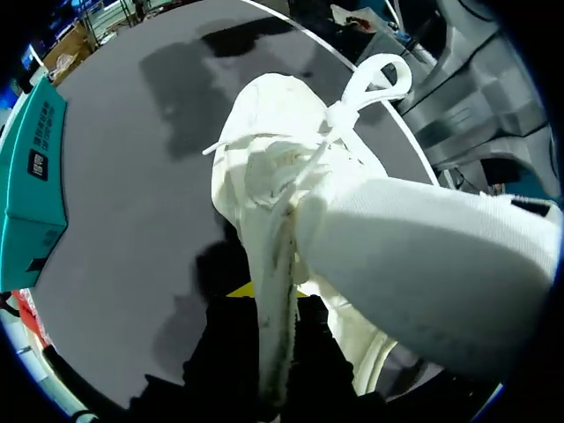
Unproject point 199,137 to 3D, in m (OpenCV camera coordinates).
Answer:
(-0.098, -0.094, 0.218)

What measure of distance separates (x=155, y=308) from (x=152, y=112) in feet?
0.921

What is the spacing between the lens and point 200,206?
0.207m

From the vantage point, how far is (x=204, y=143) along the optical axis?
0.218 m

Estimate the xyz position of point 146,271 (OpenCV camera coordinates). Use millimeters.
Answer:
(-158, 77, 183)

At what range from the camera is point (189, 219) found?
20.2cm

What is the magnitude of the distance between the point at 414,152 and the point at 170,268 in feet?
1.487

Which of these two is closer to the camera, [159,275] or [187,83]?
[159,275]

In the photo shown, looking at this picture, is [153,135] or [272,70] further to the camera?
[272,70]

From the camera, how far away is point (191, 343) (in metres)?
0.177

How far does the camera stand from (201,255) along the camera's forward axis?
19.9 centimetres

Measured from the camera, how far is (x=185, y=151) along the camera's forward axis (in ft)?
0.699

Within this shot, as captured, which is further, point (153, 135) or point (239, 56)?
point (239, 56)

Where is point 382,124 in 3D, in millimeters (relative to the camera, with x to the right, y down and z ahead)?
(197, -156, 275)

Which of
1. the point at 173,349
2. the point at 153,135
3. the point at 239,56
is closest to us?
the point at 173,349

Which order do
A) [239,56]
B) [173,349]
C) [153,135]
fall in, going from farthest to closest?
[239,56] → [153,135] → [173,349]

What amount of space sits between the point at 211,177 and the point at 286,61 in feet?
0.862

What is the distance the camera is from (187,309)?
0.606ft

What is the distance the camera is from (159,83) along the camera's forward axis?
0.727 ft

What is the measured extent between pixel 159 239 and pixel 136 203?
0.060 metres

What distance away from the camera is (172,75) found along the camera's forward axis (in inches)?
8.95

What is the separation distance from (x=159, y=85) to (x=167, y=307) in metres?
0.342

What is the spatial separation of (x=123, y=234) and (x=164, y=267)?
74mm
